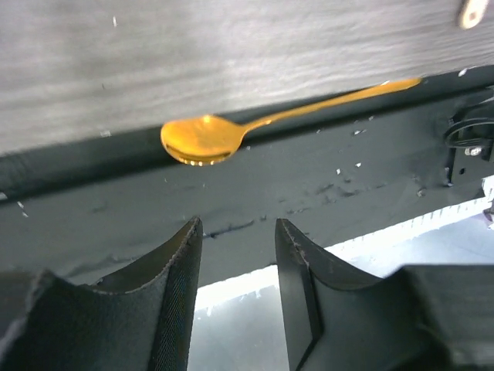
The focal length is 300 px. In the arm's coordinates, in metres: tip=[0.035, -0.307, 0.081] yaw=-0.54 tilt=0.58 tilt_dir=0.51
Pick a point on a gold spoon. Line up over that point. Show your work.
Gold spoon: pixel (206, 139)
Going straight down, the gripper lands at: (211, 178)
Gap right in the image ≈ -0.003 m
Gap up in the image ≈ 0.028 m
Image right, in the arm's axes = (cos(yaw), sin(yaw)) = (cos(-0.54), sin(-0.54)) = (0.858, -0.514)
Image up, in the arm's axes = (-sin(yaw), cos(yaw)) = (0.514, 0.858)
Move = gap right × image right + gap up × image up = -0.003 × (0.858, -0.514) + 0.028 × (0.514, 0.858) = (0.012, 0.026) m
Goal = tip + move = (0.035, -0.307) + (0.012, 0.026) = (0.047, -0.281) m
Distance to move = √(0.012² + 0.026²) = 0.029 m
Lined up before the move (within 0.02 m)? 0.029 ≥ 0.02, so no
